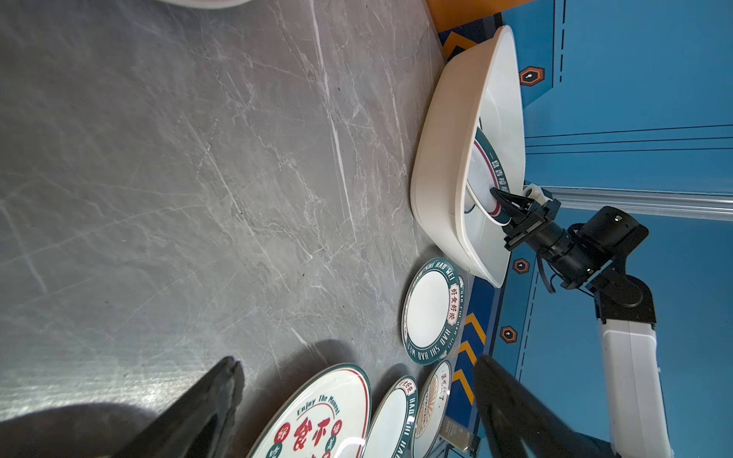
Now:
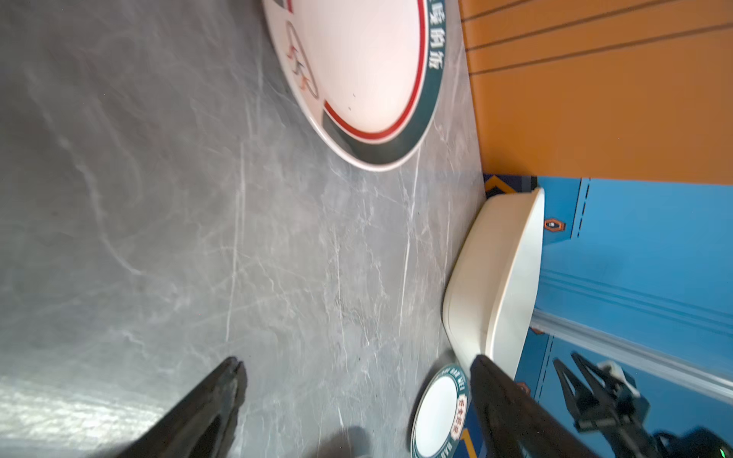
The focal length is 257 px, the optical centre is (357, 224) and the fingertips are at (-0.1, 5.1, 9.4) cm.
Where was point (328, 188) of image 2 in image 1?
[142, 55]
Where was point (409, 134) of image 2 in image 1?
out of view
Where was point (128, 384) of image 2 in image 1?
out of view
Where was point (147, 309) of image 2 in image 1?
out of view
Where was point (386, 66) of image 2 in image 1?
out of view
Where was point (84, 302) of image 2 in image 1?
out of view
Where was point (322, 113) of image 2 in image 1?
out of view
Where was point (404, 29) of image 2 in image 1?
out of view
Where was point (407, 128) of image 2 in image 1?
out of view
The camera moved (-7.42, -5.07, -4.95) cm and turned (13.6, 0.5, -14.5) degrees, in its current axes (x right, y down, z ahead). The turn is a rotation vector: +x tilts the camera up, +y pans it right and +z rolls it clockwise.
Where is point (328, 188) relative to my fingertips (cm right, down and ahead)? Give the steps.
Same point in image 1: (142, 55)
Lens distortion: small
Corrected for the turn = (142, 55) rotated by (-13.6, -0.5, 14.5) degrees = (203, 90)
Disparity in x = 203 - 328 = -125 px
Pixels from centre = 203 - 357 = -154 px
Depth = (focal length * move right - pixels from centre * move ahead) / disparity = (257 * (-7.42) - (-154) * (-4.95)) / (-125) = (-1906.94 - 762.3) / (-125) = -2669.24 / (-125) = 21.4 cm
Right of the camera ~ -2.4 cm
Down from the camera ~ -2.8 cm
Offset = (right, down, depth) - fingertips = (-2.4, -2.8, 21.4) - (-0.1, 5.1, 9.4) = (-2.3, -7.9, 12.0) cm
Would the fingertips close on that exact spot? no
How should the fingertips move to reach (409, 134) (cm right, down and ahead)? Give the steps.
Same point in image 1: out of view, so can't triangulate
Depth ~ 25.5 cm
Right of the camera ~ 5.2 cm
Down from the camera ~ -8.4 cm
Offset = (right, down, depth) - fingertips = (5.2, -8.4, 25.5) - (-0.1, 5.1, 9.4) = (5.3, -13.5, 16.1) cm
Would the fingertips close on that exact spot? no
